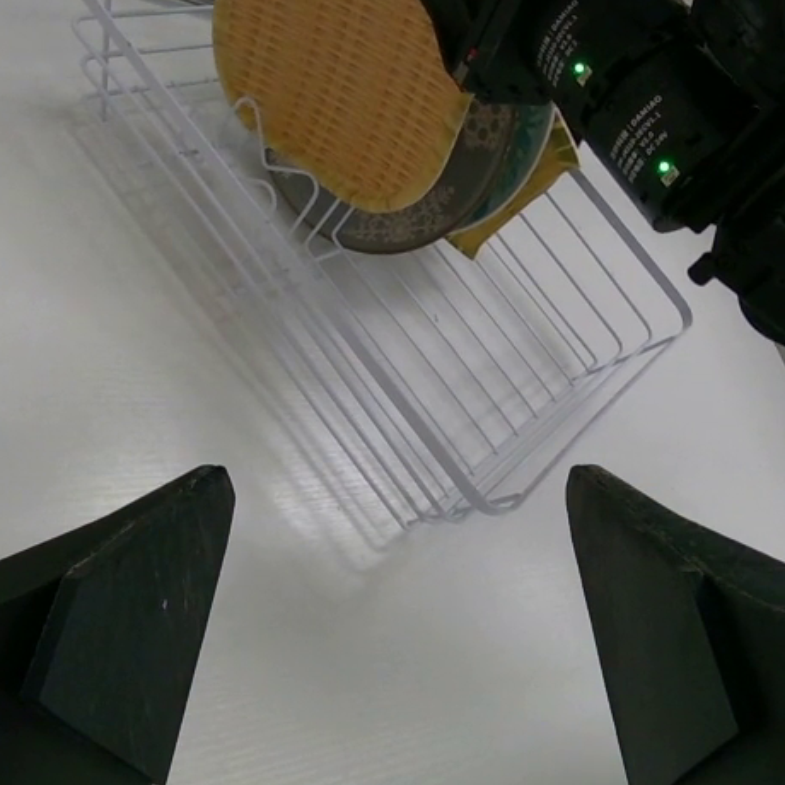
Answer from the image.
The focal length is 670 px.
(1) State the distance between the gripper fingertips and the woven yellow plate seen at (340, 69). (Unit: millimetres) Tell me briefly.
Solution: Approximately 325 mm.
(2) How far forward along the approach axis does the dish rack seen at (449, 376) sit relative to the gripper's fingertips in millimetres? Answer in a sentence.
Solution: It's 264 mm.
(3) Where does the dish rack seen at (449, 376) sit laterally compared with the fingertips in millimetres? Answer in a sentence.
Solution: It comes to 27 mm to the right.
